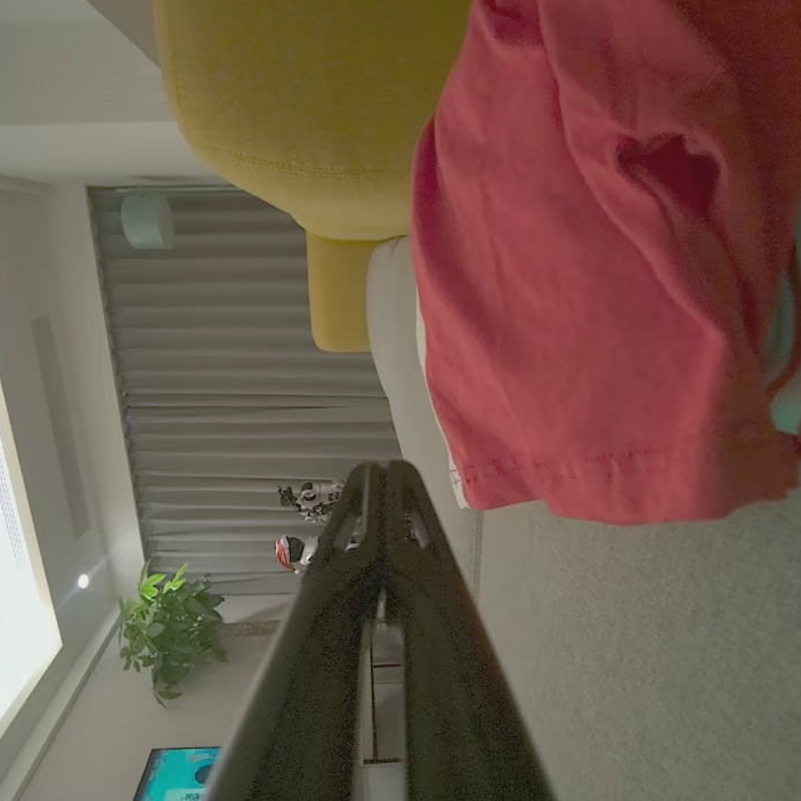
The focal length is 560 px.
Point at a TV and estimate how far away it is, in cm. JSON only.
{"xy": [181, 765], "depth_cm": 293.0}
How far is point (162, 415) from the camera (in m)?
4.069
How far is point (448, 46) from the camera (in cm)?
49.1
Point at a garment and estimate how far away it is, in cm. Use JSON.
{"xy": [644, 100], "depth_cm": 11.4}
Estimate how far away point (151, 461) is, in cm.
416.8
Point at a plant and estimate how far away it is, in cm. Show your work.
Position in the image: (172, 620)
Opposite edges: (122, 635), (217, 635)
Span in the image = 217 − 122 = 95 px
Real span ≈ 60.9 cm
Distance from the camera = focal length × real span ÷ span in the image = 560 × 60.9 ÷ 95 = 359.0 cm
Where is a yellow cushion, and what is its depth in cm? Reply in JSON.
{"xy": [304, 61], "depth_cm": 48.9}
